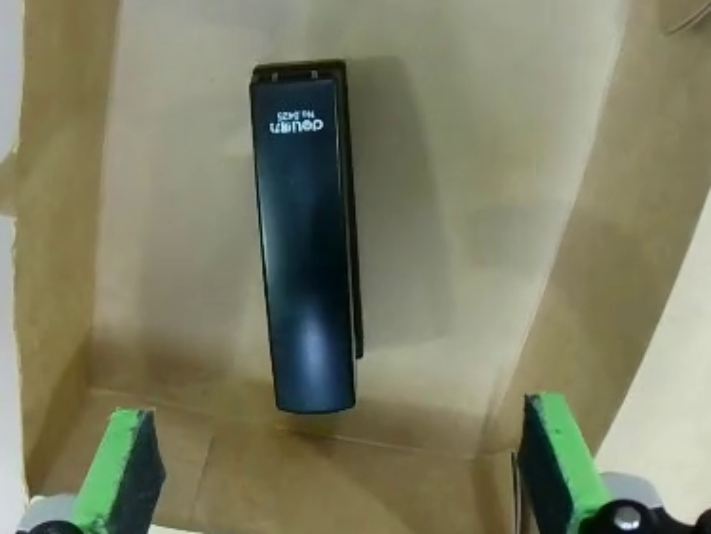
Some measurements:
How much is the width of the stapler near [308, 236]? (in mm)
30 millimeters
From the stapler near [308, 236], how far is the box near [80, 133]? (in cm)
8.5 centimeters
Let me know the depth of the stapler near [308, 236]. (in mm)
217 millimeters
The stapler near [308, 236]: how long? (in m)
0.119 meters
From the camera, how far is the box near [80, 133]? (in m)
0.223 meters
